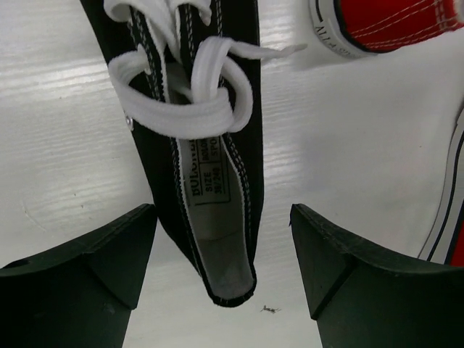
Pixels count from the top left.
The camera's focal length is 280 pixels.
(1) If the arm picks up objects in order from the left of the image to the right, which does it grab first, the black shoe at (200, 148) or the red shoe at (357, 28)?
Solution: the black shoe
(2) If the gripper visits the red shoe at (357, 28) and then comes home, is the outward part of the trip rightward as seen from the wrist camera?
Solution: yes
